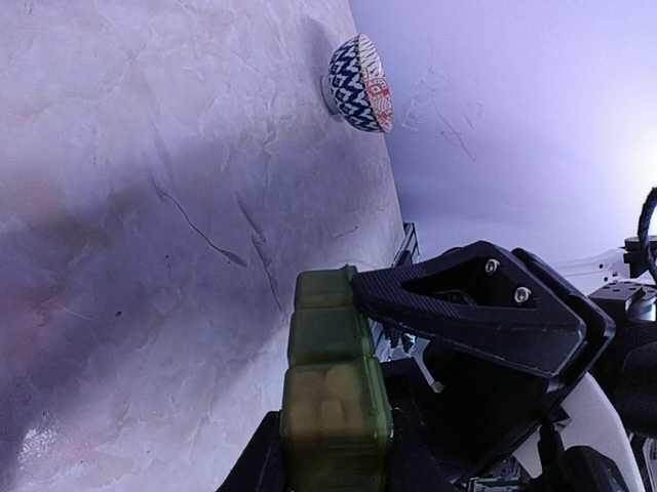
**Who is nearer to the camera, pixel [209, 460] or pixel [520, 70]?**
pixel [209, 460]

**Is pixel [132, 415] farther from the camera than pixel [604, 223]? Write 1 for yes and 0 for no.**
0

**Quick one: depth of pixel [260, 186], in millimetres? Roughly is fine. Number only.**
245

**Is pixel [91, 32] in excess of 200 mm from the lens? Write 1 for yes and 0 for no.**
0

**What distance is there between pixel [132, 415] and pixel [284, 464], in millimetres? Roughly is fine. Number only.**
95

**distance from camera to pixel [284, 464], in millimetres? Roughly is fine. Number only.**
74

